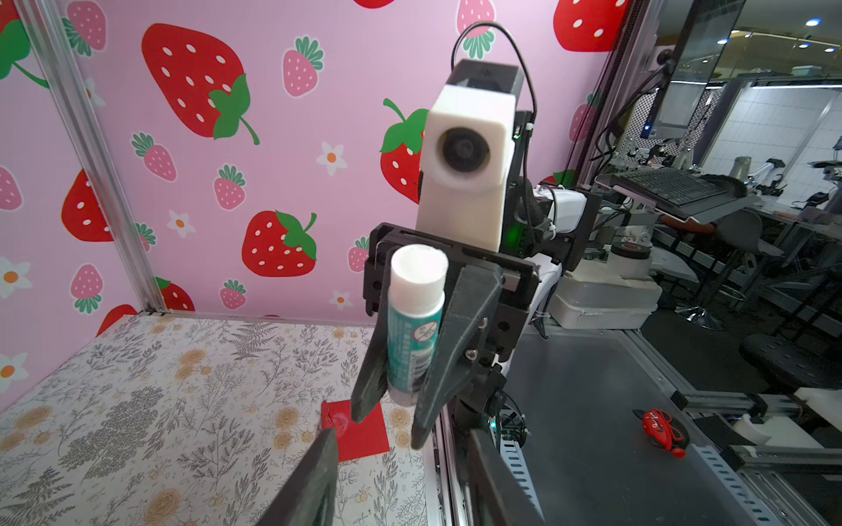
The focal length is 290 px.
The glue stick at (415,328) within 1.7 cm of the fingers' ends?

No

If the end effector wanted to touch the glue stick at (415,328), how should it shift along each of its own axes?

Right 0.2 cm / up 2.2 cm / forward 2.6 cm

